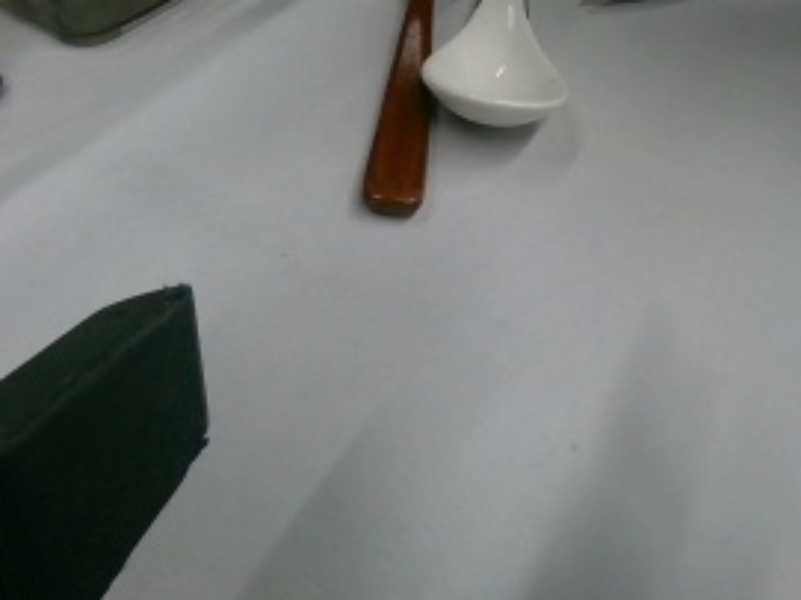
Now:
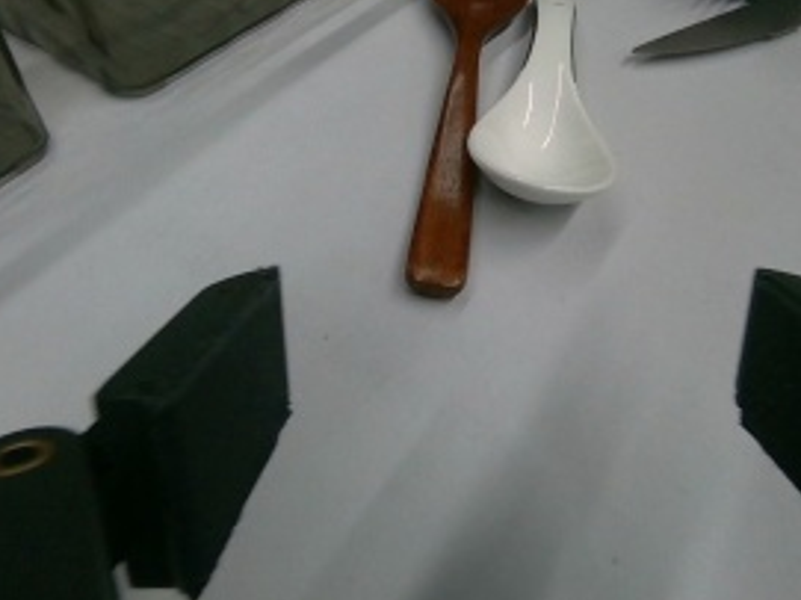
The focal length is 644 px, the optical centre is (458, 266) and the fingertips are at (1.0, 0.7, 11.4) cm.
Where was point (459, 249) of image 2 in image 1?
[415, 170]
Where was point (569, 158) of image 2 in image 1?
[523, 82]
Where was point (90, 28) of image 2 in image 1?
out of view
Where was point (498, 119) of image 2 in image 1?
[451, 52]
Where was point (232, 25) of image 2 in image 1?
out of view
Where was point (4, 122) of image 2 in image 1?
out of view
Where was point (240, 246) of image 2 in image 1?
[198, 176]
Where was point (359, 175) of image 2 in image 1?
[316, 110]
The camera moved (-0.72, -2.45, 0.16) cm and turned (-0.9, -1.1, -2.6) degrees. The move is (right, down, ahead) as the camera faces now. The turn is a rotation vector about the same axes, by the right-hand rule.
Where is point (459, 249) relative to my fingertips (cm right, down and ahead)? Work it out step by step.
Match in image 1: (415, 170)
Lens distortion: small
With the camera's turn undone = (415, 170) rotated by (0.9, 1.1, 2.6) degrees = (432, 158)
Shift in y = 158 - 249 = -91 px
Pixels from centre = 158 - 266 = -108 px
Depth = (focal length * move down - pixels from centre * move ahead) / shift = (644 * (-2.45) - (-108) * 0.16) / (-91) = (-1577.8 - (-17.28)) / (-91) = -1560.52 / (-91) = 17.1 cm
Right of the camera = (x - centre x) * depth / focal length = (459 - 458) * 17.1 / 644 = 0.0 cm
Down from the camera = (y - centre y) * depth / focal length = (249 - 266) * 17.1 / 644 = -0.5 cm
Offset = (right, down, depth) - fingertips = (0.0, -0.5, 17.1) - (1.0, 0.7, 11.4) = (-1.0, -1.2, 5.7) cm
Between the fingers? no
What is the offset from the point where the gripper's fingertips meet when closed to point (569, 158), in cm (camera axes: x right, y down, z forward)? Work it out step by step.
Match in image 1: (523, 82)
Lens distortion: small
With the camera's turn undone = (523, 82) rotated by (0.9, 1.1, 2.6) degrees = (544, 74)
Shift in y = 74 - 158 = -84 px
Pixels from centre = 74 - 266 = -192 px
Depth = (focal length * move down - pixels from centre * move ahead) / shift = (644 * (-2.45) - (-192) * 0.16) / (-84) = (-1577.8 - (-30.72)) / (-84) = -1547.08 / (-84) = 18.4 cm
Right of the camera = (x - centre x) * depth / focal length = (569 - 458) * 18.4 / 644 = 3.2 cm
Down from the camera = (y - centre y) * depth / focal length = (158 - 266) * 18.4 / 644 = -3.1 cm
Offset = (right, down, depth) - fingertips = (3.2, -3.1, 18.4) - (1.0, 0.7, 11.4) = (2.2, -3.8, 7.0) cm
Between the fingers? no
